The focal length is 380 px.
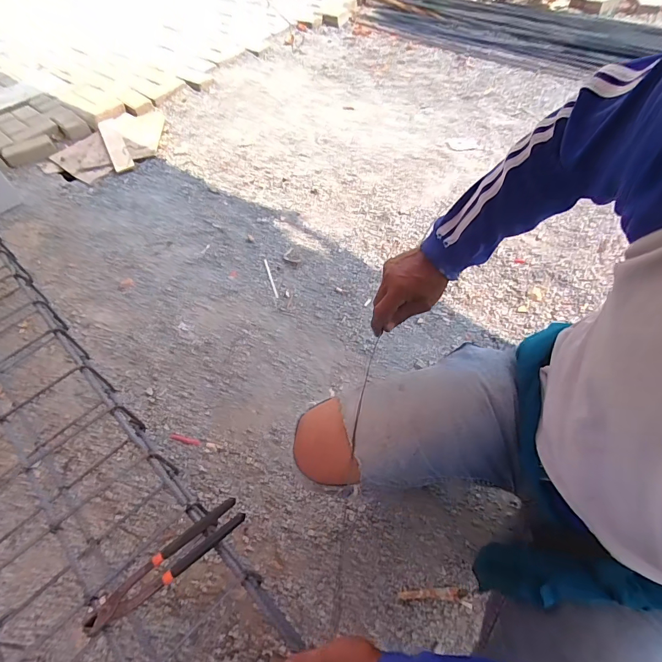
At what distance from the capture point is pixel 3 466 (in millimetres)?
920

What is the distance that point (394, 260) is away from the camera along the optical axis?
0.503 meters

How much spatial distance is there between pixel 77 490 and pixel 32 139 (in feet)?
5.617

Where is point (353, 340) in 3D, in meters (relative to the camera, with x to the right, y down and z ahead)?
(0.062, 0.025, 1.036)

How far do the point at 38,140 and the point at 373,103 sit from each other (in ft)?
5.118

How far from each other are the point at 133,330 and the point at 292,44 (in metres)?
1.891

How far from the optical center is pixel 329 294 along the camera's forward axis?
1.140 meters

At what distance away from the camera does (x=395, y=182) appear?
146.5 cm

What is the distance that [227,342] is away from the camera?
3.537 ft

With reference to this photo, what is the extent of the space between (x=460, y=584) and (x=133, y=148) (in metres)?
1.914

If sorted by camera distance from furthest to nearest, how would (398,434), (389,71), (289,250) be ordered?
(389,71) → (289,250) → (398,434)

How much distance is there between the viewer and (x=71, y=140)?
5.889 ft

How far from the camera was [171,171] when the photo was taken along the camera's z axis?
63.46 inches

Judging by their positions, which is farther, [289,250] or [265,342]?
[289,250]

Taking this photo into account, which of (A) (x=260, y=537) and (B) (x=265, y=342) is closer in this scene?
(A) (x=260, y=537)

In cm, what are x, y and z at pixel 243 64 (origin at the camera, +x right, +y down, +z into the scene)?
(-45.9, -139.4, 199.9)

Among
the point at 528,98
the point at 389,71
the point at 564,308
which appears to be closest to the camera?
the point at 564,308

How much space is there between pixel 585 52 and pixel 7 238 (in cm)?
286.3

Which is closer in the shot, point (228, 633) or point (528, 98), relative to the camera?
point (228, 633)

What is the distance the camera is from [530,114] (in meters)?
1.676

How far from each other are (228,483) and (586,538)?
67.3 centimetres

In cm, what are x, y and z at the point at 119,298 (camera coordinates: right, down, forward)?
(-67.1, -10.2, 121.5)

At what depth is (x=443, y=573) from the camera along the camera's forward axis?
702 mm
